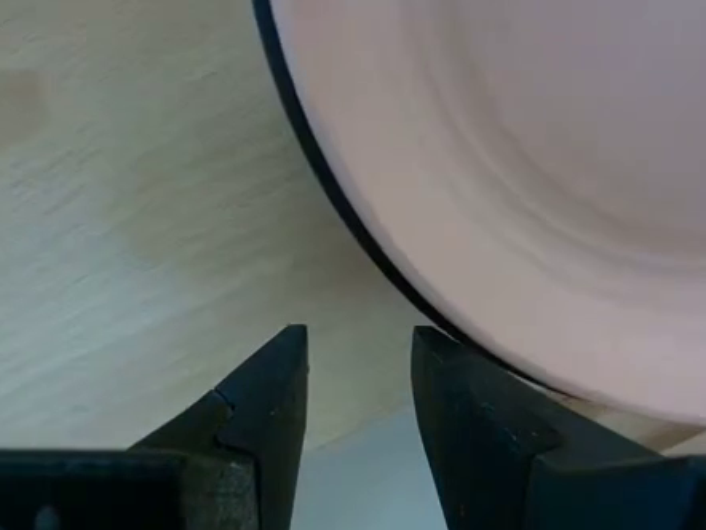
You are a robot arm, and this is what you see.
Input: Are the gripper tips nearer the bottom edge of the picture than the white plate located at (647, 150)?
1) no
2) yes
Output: 2
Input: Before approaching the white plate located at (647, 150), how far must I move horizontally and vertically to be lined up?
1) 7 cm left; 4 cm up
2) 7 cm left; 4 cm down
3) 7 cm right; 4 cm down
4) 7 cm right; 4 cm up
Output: 4
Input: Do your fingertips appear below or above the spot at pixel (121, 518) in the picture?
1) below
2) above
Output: 2
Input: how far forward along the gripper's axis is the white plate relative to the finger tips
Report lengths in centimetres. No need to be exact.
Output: 3 cm
